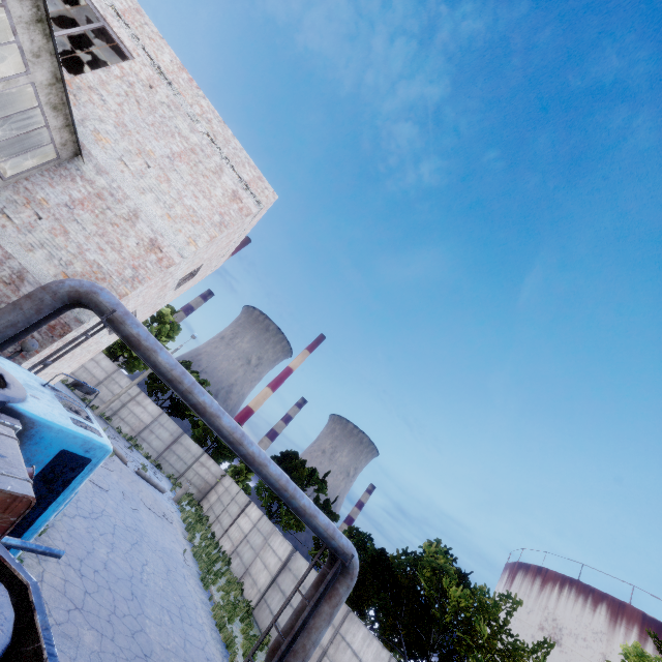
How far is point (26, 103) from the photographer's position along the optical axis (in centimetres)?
941

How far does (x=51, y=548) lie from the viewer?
5.09 m

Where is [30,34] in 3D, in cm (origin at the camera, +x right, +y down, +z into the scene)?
(-557, -549, 614)

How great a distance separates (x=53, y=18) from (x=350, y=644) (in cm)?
2648

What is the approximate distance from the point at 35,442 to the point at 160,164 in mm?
9373

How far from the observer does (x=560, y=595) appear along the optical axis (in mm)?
60250

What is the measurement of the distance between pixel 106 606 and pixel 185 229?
1115 cm

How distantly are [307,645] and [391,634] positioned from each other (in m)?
11.7

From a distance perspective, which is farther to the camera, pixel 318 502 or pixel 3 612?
pixel 318 502

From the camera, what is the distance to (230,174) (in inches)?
483

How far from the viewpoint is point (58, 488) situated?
644cm

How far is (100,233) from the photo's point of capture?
1001cm

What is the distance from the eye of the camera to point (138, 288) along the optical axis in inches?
408

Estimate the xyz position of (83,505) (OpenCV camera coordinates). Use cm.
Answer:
(-946, 666, 1264)

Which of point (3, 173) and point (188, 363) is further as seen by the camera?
point (188, 363)

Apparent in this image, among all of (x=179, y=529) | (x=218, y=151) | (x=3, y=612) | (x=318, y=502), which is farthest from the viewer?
(x=318, y=502)

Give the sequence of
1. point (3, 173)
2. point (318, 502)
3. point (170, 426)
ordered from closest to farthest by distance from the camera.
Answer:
point (3, 173) < point (318, 502) < point (170, 426)

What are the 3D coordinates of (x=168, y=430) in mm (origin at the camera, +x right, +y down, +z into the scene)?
(-16058, 9838, 32625)

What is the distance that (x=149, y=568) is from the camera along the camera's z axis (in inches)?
504

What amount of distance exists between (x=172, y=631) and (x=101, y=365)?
26164 millimetres

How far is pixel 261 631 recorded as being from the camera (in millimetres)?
16969

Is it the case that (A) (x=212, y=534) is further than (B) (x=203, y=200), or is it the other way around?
(A) (x=212, y=534)

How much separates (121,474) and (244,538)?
983 cm
